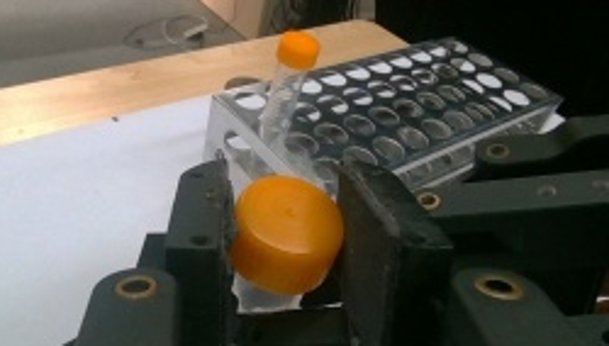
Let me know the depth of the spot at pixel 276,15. 191.3cm
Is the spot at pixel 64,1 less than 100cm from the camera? nope
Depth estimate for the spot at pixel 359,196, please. 9.8cm
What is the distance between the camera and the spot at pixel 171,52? 186.9cm
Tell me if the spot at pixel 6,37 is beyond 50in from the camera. yep
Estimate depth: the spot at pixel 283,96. 28.8cm
